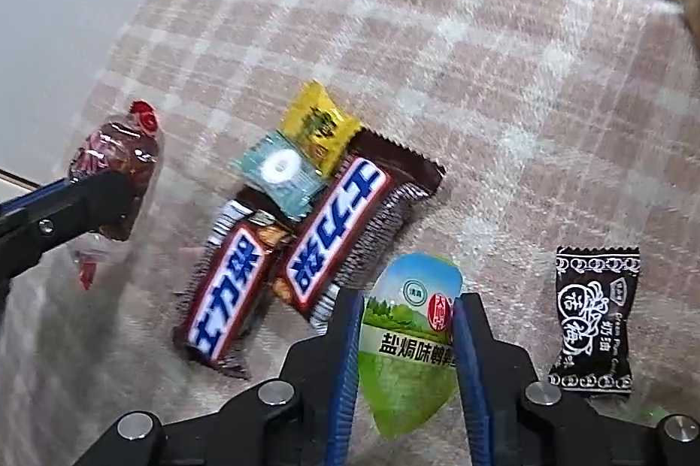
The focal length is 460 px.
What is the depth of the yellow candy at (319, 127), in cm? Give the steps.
Actual size ≈ 2.4 cm
Opposite edges: (299, 149), (339, 107)
Apparent size = √((339 - 299)² + (149 - 107)²) = 58 px
Depth = focal length × actual size / apparent size = 460 × 2.4 / 58 = 19.0 cm
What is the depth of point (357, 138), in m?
0.18
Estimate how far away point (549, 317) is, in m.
0.15
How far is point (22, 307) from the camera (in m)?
0.24
